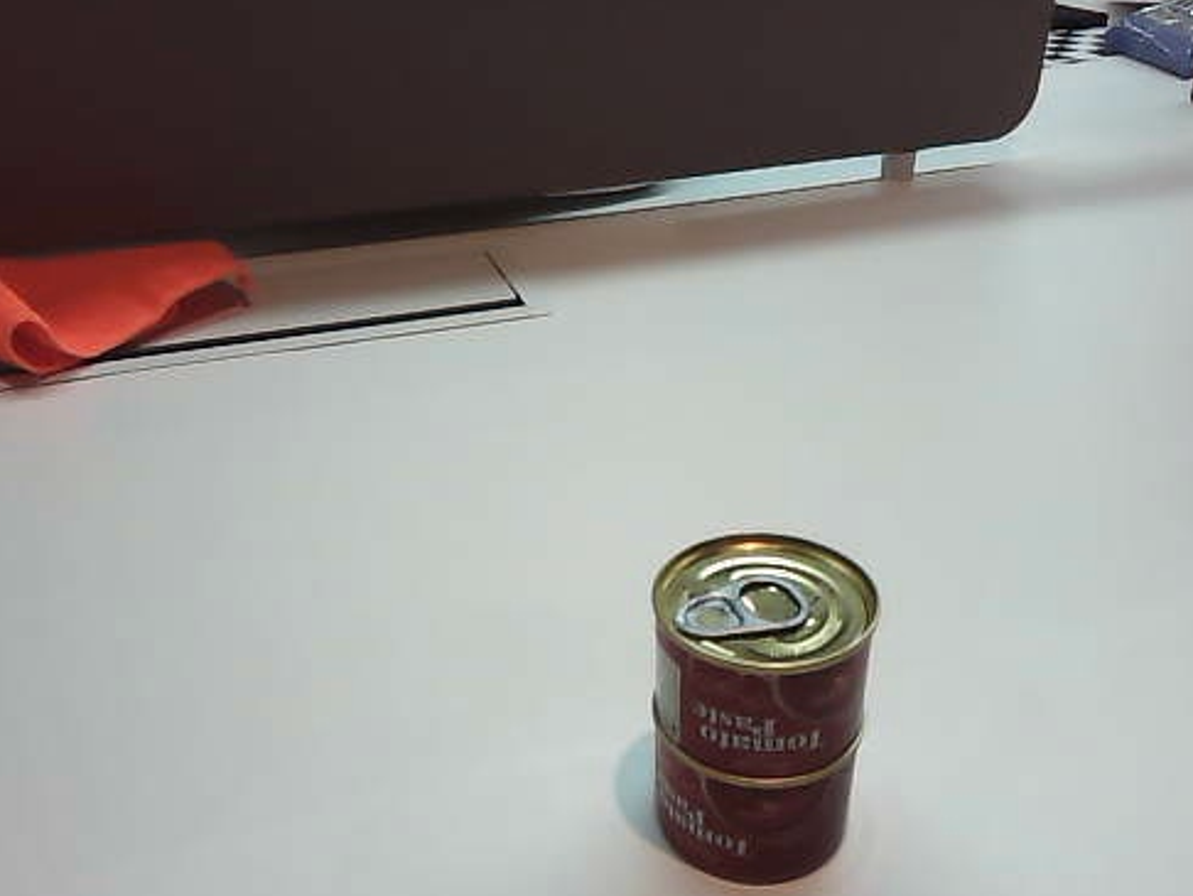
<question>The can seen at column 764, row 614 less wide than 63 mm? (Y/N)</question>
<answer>Y.</answer>
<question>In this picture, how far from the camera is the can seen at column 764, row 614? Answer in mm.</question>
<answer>260 mm.</answer>
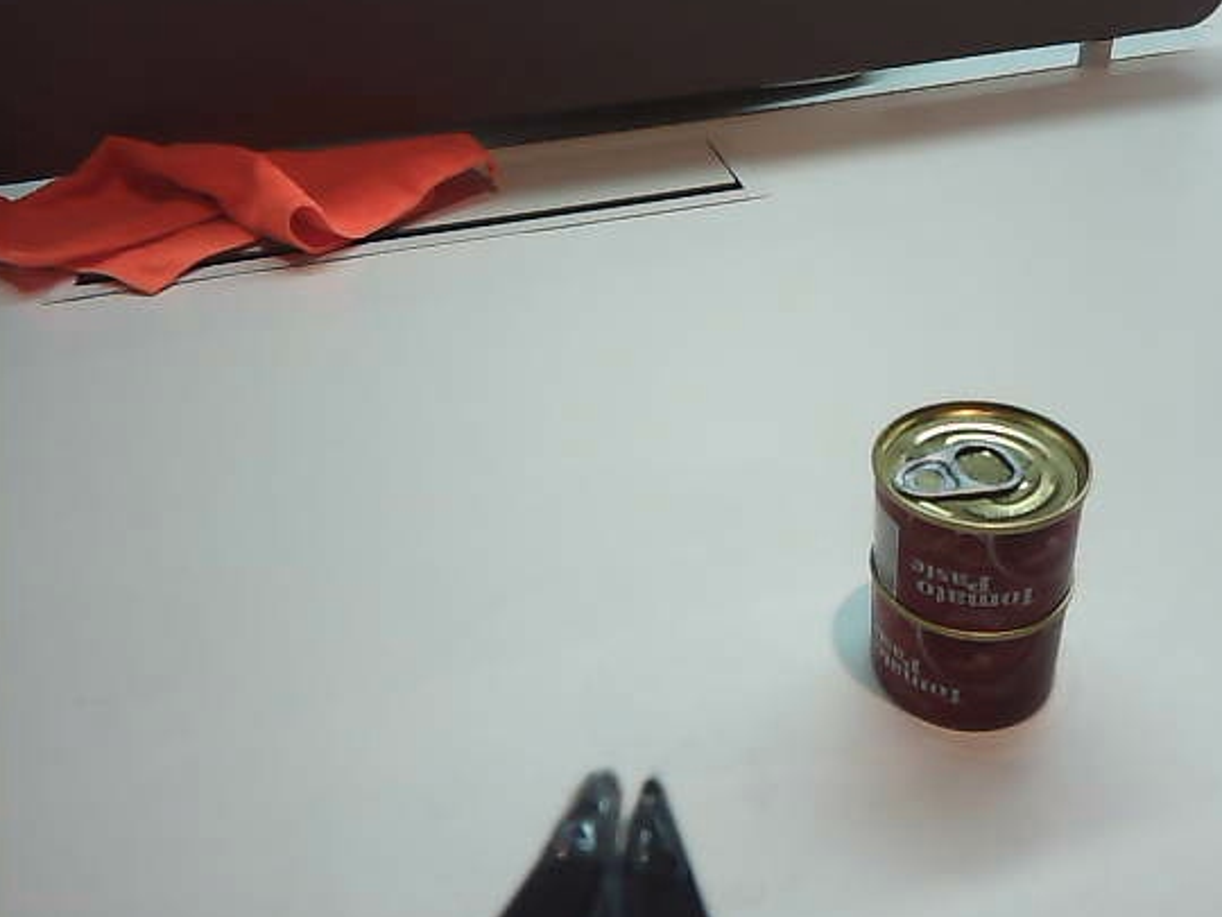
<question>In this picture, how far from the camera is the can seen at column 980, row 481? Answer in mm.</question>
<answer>255 mm.</answer>
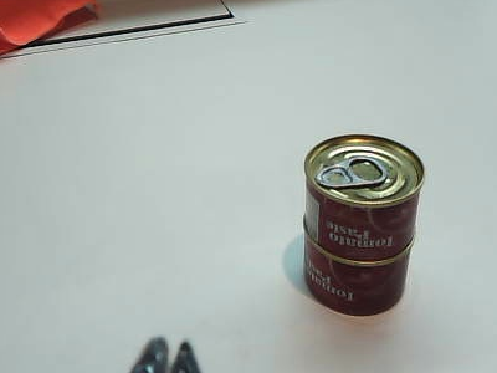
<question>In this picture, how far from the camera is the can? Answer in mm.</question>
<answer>254 mm.</answer>
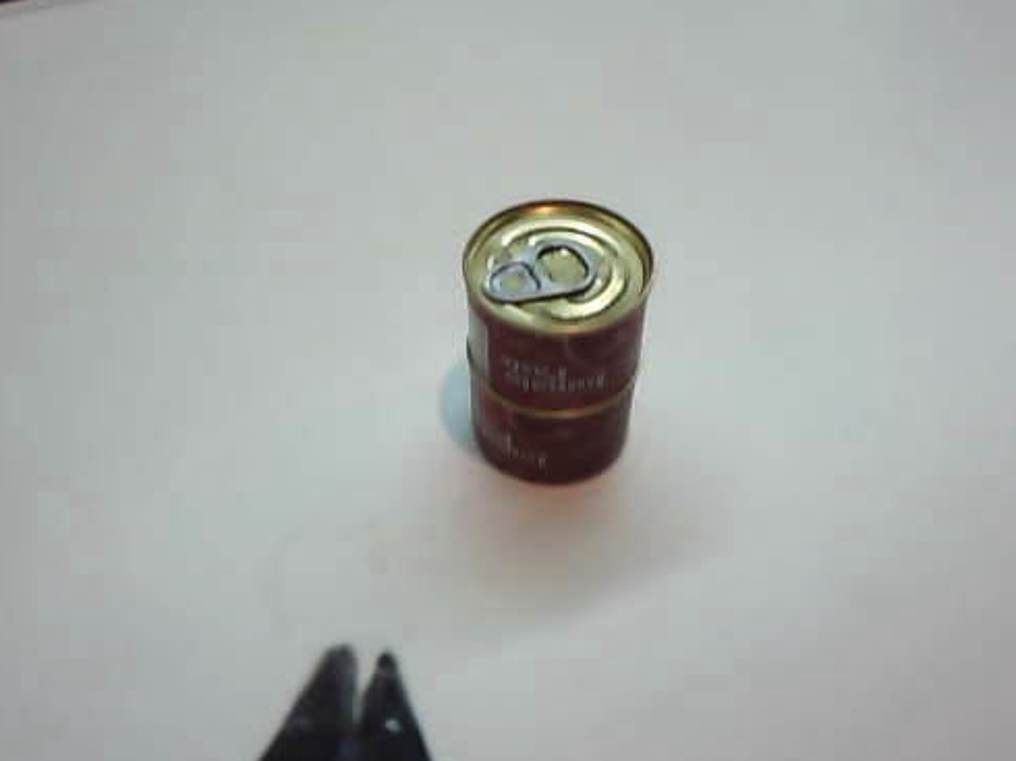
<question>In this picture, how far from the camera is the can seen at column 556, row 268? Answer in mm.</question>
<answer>262 mm.</answer>
